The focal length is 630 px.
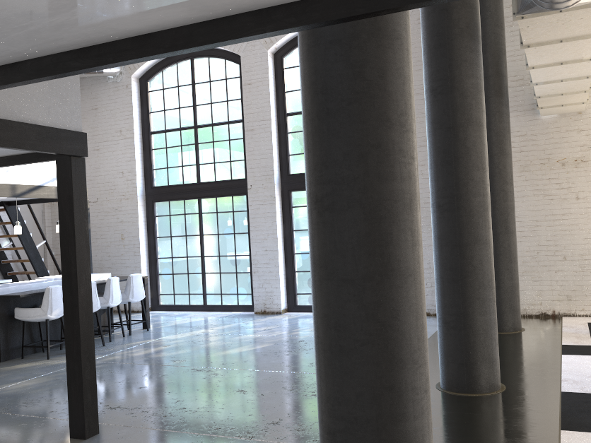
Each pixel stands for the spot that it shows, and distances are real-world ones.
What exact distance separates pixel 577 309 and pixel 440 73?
5368mm

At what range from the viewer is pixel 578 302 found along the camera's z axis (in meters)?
9.36

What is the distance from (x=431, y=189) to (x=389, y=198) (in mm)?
3179

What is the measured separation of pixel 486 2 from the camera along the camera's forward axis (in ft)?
27.7

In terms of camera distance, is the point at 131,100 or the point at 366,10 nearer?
the point at 366,10

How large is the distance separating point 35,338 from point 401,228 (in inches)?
285

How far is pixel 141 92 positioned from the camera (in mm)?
12645

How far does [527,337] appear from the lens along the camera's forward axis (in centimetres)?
803

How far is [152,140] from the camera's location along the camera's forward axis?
12.6m

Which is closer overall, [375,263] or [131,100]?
[375,263]

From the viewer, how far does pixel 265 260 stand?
11332 mm

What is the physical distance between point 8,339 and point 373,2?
7.69m

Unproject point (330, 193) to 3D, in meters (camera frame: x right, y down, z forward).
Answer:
(0.15, -0.12, 2.78)

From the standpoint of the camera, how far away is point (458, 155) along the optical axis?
558 centimetres

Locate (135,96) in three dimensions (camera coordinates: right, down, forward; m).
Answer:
(-3.22, -2.52, 12.51)

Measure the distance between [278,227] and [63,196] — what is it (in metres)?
6.66

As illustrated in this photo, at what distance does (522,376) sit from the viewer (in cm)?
611

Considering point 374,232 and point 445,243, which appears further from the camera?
point 445,243

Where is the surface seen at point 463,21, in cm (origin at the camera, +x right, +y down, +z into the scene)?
(148, -176, 558)

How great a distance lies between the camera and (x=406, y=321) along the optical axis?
2754 mm

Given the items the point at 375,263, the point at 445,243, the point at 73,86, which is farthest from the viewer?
the point at 445,243

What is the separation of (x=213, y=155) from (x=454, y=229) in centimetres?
727

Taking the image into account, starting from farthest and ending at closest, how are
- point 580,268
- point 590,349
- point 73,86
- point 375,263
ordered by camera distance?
point 580,268, point 590,349, point 73,86, point 375,263
